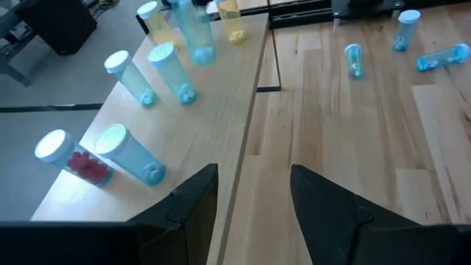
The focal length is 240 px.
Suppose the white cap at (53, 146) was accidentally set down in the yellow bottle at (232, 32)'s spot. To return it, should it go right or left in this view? left
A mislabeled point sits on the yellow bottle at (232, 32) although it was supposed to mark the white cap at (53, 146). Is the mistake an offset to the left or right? right
